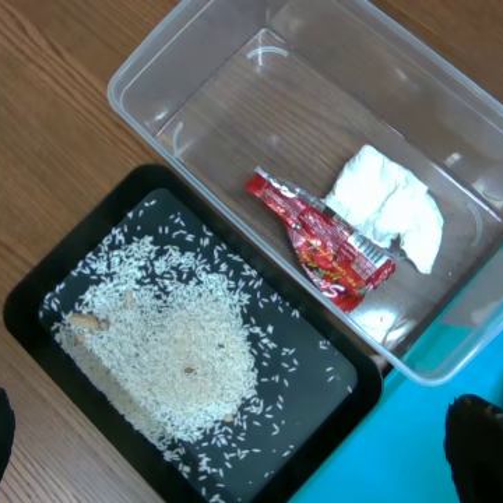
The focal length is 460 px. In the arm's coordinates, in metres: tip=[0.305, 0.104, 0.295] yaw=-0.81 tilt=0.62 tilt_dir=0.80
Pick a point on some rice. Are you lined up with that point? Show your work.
Rice: at (166, 358)
Where the gripper would land, going straight down: (240, 351)
Error right in the image: about -0.065 m
Error up in the image: about -0.007 m
Image right, in the arm's axes = (cos(yaw), sin(yaw)) = (cos(-0.81), sin(-0.81)) = (0.689, -0.724)
Image up, in the arm's axes = (-sin(yaw), cos(yaw)) = (0.724, 0.689)
Move = error right * image right + error up * image up = -0.065 * (0.689, -0.724) + (-0.007) * (0.724, 0.689) = (-0.050, 0.042) m
New position = tip + move = (0.305, 0.104) + (-0.050, 0.042) = (0.255, 0.146) m
Length of the move = sqrt((-0.050)^2 + 0.042^2) = 0.065 m
Lined up (within 0.02 m)? 0.065 >= 0.02, so no
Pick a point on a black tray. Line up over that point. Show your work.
Black tray: at (151, 194)
Where the gripper would land, going straight down: (240, 351)
Error right in the image: about -0.083 m
Error up in the image: about 0.140 m
Image right, in the arm's axes = (cos(yaw), sin(yaw)) = (cos(-0.81), sin(-0.81)) = (0.689, -0.724)
Image up, in the arm's axes = (-sin(yaw), cos(yaw)) = (0.724, 0.689)
Move = error right * image right + error up * image up = -0.083 * (0.689, -0.724) + 0.140 * (0.724, 0.689) = (0.044, 0.157) m
New position = tip + move = (0.305, 0.104) + (0.044, 0.157) = (0.349, 0.261) m
Length of the move = sqrt(0.044^2 + 0.157^2) = 0.163 m
Already lined up (within 0.02 m)? 0.163 >= 0.02, so no
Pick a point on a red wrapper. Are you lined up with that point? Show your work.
Red wrapper: at (350, 266)
Where the gripper would land, going straight down: (240, 351)
Error right in the image: about 0.087 m
Error up in the image: about 0.068 m
Image right, in the arm's axes = (cos(yaw), sin(yaw)) = (cos(-0.81), sin(-0.81)) = (0.689, -0.724)
Image up, in the arm's axes = (-sin(yaw), cos(yaw)) = (0.724, 0.689)
Move = error right * image right + error up * image up = 0.087 * (0.689, -0.724) + 0.068 * (0.724, 0.689) = (0.109, -0.016) m
New position = tip + move = (0.305, 0.104) + (0.109, -0.016) = (0.414, 0.088) m
Length of the move = sqrt(0.109^2 + (-0.016)^2) = 0.110 m
Lined up (within 0.02 m)? 0.110 >= 0.02, so no
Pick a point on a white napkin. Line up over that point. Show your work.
White napkin: at (377, 197)
Where the gripper would land, going straight down: (240, 351)
Error right in the image: about 0.112 m
Error up in the image: about 0.125 m
Image right, in the arm's axes = (cos(yaw), sin(yaw)) = (cos(-0.81), sin(-0.81)) = (0.689, -0.724)
Image up, in the arm's axes = (-sin(yaw), cos(yaw)) = (0.724, 0.689)
Move = error right * image right + error up * image up = 0.112 * (0.689, -0.724) + 0.125 * (0.724, 0.689) = (0.168, 0.005) m
New position = tip + move = (0.305, 0.104) + (0.168, 0.005) = (0.473, 0.109) m
Length of the move = sqrt(0.168^2 + 0.005^2) = 0.168 m
Already lined up (within 0.02 m)? 0.168 >= 0.02, so no
